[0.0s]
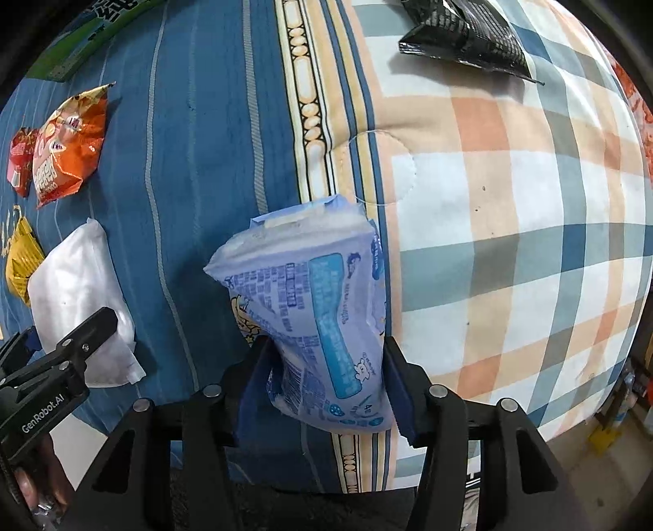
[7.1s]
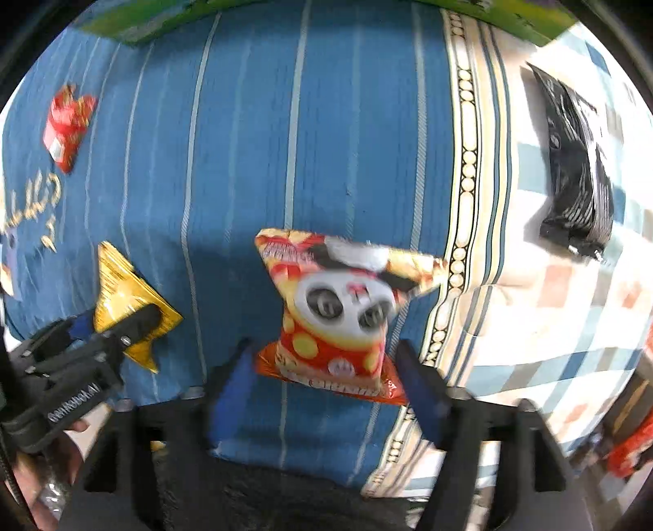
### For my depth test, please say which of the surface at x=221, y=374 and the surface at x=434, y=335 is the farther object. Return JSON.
{"value": "surface at x=434, y=335"}

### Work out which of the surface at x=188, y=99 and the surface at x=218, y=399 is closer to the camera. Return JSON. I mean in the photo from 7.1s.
{"value": "surface at x=218, y=399"}

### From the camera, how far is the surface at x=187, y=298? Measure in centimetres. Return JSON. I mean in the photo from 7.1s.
{"value_cm": 14.9}

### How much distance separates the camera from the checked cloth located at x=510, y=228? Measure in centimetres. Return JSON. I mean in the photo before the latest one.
{"value_cm": 10.0}

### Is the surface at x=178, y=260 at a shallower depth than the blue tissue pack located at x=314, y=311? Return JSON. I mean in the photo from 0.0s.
{"value": false}

